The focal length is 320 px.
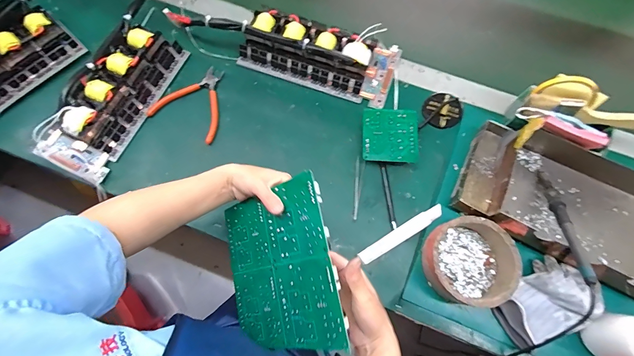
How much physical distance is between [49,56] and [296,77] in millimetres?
447

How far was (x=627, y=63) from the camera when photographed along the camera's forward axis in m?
0.658

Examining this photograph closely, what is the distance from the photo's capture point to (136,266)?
3.980 ft

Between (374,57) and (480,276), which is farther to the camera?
(374,57)

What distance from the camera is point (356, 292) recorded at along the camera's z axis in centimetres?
32.2

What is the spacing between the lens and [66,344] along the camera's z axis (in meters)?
0.205

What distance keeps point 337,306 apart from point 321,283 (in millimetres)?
28

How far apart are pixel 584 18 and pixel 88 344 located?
0.970 meters

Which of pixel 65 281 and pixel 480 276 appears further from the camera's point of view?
pixel 480 276

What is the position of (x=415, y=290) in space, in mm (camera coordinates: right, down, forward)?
(151, 174, 486)

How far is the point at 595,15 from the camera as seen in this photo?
671 millimetres

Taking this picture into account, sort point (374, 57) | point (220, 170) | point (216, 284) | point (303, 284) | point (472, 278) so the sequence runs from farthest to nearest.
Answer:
point (216, 284) → point (374, 57) → point (472, 278) → point (220, 170) → point (303, 284)

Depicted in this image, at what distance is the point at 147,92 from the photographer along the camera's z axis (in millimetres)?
561

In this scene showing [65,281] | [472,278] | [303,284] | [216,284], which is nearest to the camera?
[65,281]

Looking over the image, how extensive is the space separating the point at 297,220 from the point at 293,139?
0.802 ft

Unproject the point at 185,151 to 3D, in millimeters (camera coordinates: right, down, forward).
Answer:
(-230, -46, 553)

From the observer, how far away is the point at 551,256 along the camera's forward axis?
49.2 centimetres

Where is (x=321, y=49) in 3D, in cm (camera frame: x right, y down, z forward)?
(0.7, -22.6, 55.8)

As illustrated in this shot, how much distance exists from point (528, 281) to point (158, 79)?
700mm

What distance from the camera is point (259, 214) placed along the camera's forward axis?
0.407m

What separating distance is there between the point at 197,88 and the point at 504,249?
1.951 ft

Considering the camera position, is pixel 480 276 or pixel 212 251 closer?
pixel 480 276

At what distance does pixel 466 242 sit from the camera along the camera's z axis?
502 millimetres
